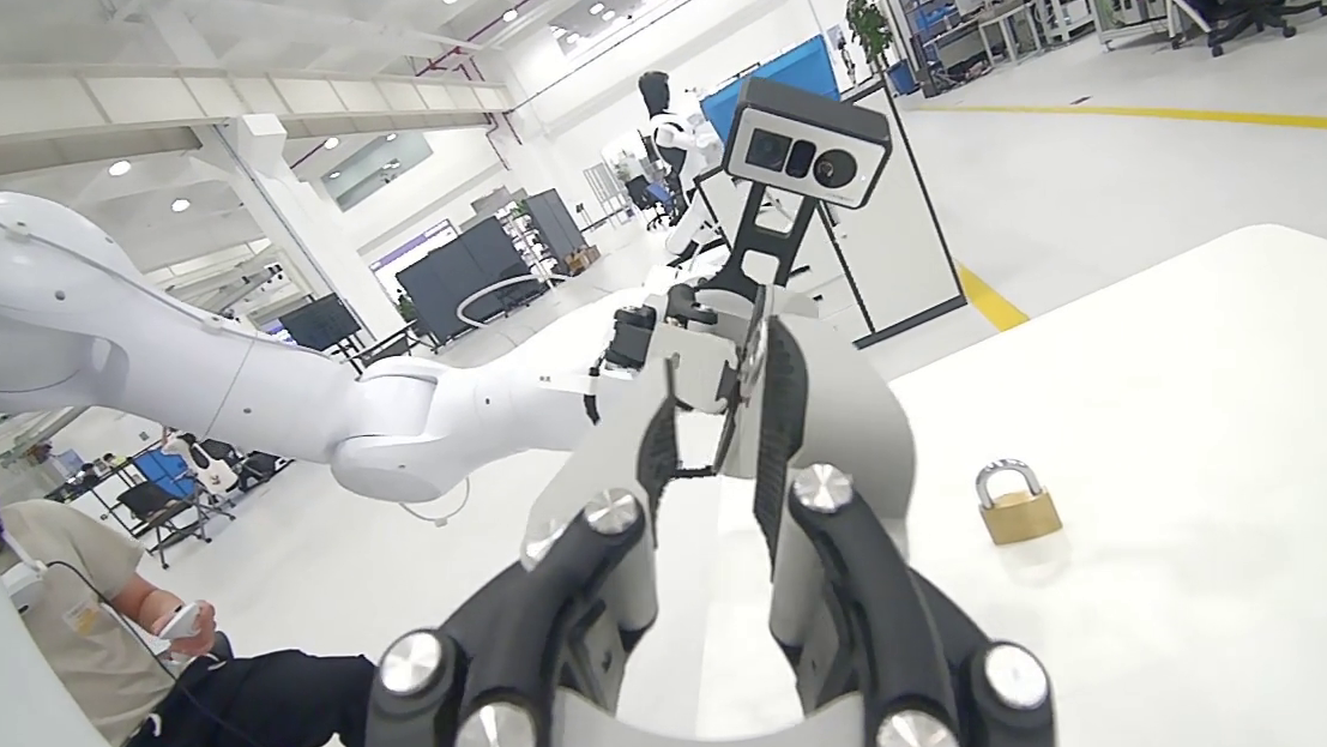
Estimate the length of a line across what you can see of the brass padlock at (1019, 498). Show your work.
Real size ≈ 4.3 cm
Edge pixels: (981, 513), (1044, 489)
Size in pixels = √((1044 - 981)² + (513 - 489)²) = 67 px
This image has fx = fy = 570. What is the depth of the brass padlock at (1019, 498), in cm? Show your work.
Distance from the camera = focal length × real size / size in pixels = 570 × 4.3 / 67 = 36.6 cm
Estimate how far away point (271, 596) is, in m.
3.215
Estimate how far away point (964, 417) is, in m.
0.526
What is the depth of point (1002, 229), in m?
2.717
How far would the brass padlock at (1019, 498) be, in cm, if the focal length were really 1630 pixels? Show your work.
Distance from the camera = focal length × real size / size in pixels = 1630 × 4.3 / 67 = 104.6 cm
